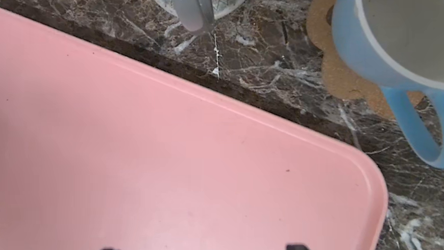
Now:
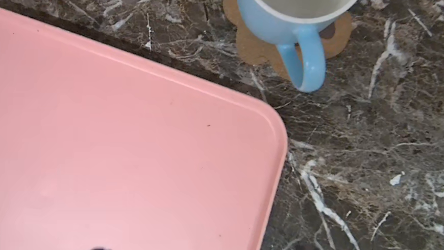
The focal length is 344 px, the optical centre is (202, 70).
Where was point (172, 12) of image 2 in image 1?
[244, 33]
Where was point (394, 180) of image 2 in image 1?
out of view
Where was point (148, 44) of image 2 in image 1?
[215, 70]
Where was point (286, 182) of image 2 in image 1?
[382, 243]
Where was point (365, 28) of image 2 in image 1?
out of view
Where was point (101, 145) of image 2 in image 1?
[164, 185]
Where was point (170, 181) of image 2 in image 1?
[241, 232]
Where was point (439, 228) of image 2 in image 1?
out of view
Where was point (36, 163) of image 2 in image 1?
[95, 200]
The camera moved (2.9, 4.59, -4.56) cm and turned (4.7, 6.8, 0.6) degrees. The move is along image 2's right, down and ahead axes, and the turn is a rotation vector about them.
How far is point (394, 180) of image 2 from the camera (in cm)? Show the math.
Match in image 1: out of view, so can't triangulate
Depth ≈ 29.4 cm
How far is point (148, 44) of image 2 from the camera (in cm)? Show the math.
Match in image 1: (215, 70)
Lens distortion: small
With the camera's turn undone = (215, 70) rotated by (-4.7, -6.8, -0.6) degrees = (174, 98)
Parallax in y = 98 - 44 = 54 px
Pixels from centre = 98 - 70 = 28 px
Depth = (focal length × move down - pixels from centre × move ahead) / parallax = (344 × 4.59 - 28 × (-4.56)) / 54 = (1578.96 - (-127.68)) / 54 = 1706.64 / 54 = 31.6 cm
